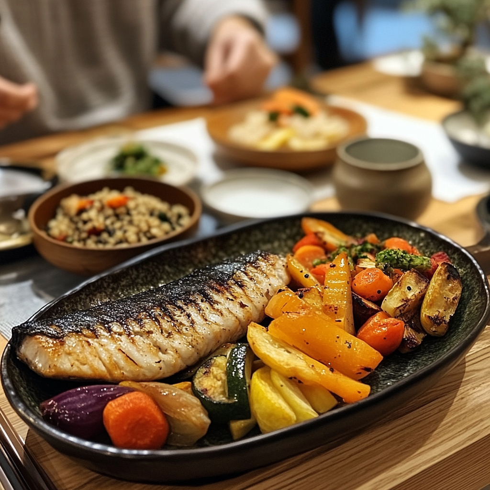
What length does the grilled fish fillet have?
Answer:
18.0 cm
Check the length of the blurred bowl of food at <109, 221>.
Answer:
14.2 cm
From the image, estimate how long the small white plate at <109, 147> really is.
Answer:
14.4 cm
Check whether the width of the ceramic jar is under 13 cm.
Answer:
yes
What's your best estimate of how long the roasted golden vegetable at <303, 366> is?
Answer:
8.3 cm
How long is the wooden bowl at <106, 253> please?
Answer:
14.0 cm
